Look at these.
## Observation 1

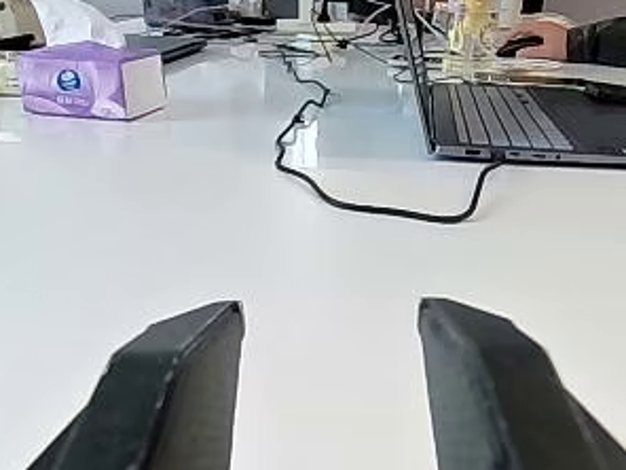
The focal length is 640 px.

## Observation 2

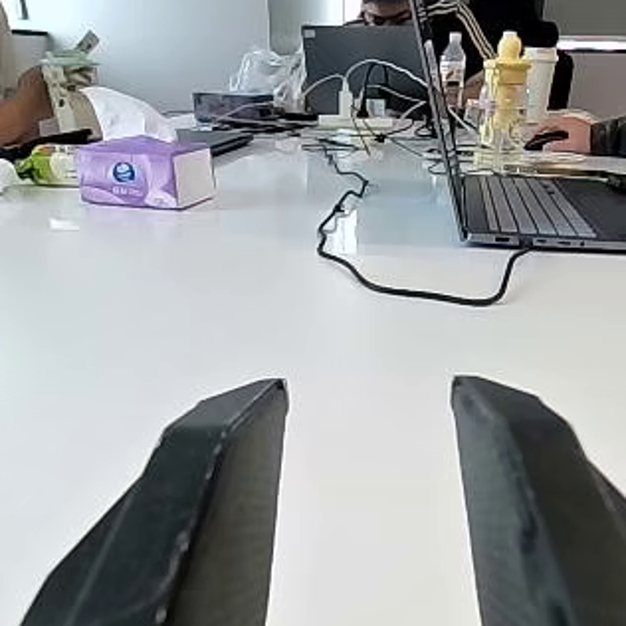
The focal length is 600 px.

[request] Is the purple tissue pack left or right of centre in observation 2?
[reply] left
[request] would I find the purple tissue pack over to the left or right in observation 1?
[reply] left
